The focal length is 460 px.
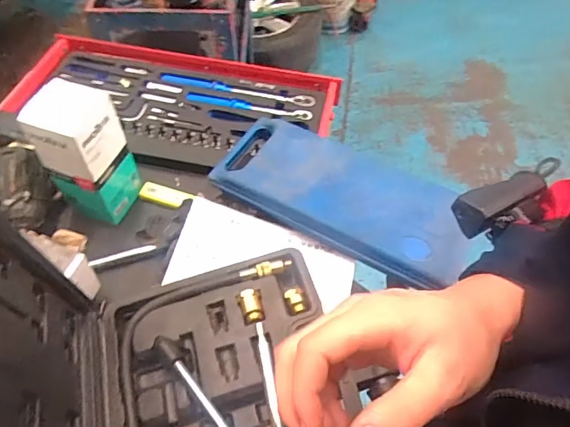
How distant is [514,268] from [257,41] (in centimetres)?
209.6

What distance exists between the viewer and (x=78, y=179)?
0.530m

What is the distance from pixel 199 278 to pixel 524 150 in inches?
76.49

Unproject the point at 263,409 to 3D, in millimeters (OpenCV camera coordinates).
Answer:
(-20, 183, 427)

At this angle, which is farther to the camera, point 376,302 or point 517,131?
point 517,131

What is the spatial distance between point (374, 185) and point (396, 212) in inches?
1.83

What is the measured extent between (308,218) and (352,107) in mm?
1759

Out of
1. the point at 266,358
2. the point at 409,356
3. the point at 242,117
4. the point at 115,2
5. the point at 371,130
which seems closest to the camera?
the point at 409,356

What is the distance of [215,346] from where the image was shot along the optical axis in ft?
1.455

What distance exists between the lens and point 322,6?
2.395 metres

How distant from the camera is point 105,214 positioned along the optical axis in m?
0.583

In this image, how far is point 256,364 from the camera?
427 mm

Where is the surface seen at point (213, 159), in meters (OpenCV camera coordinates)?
(-0.104, -0.078, 0.666)

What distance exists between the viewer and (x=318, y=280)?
558 mm

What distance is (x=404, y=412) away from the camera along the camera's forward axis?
227mm

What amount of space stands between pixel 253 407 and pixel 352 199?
0.258 metres

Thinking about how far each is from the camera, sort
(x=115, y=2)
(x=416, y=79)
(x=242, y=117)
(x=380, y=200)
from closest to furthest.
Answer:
1. (x=380, y=200)
2. (x=242, y=117)
3. (x=115, y=2)
4. (x=416, y=79)

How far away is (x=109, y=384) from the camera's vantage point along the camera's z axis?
0.434m

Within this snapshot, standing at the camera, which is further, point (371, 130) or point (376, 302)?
point (371, 130)

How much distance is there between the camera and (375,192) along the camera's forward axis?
560 mm

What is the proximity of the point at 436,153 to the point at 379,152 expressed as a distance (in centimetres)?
24.9

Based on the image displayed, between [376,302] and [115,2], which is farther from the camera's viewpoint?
[115,2]

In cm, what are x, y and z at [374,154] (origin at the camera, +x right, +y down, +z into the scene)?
(39.3, -25.9, 202.4)
